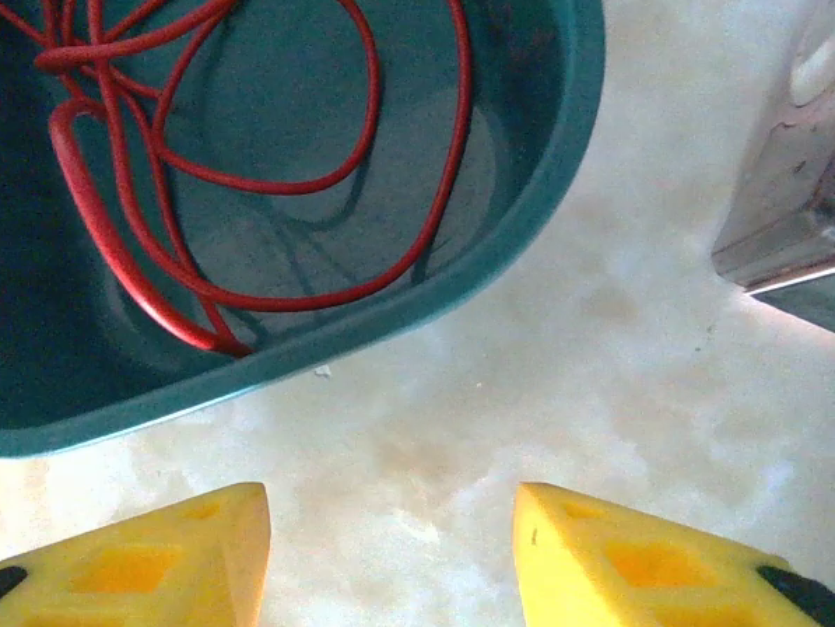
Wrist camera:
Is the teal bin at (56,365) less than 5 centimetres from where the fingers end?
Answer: Nope.
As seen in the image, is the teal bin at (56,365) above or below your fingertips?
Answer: Above.
